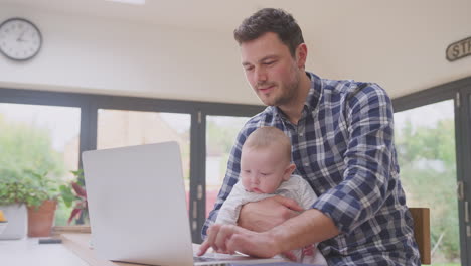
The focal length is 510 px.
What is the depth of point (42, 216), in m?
2.762
